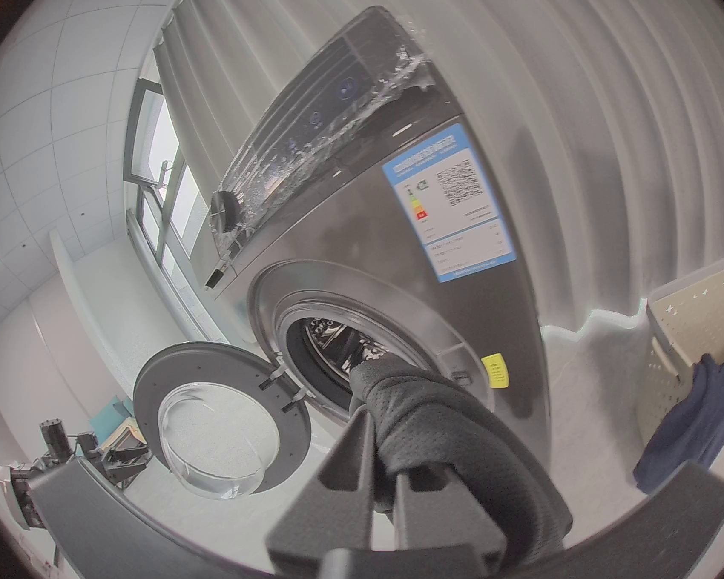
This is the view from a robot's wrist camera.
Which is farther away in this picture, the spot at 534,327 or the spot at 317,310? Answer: the spot at 317,310
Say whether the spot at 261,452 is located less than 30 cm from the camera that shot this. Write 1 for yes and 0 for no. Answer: 0
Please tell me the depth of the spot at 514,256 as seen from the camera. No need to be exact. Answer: approx. 14 cm
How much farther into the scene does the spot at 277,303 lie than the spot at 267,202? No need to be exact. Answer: approx. 13 cm
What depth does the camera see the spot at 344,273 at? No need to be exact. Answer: approx. 24 cm
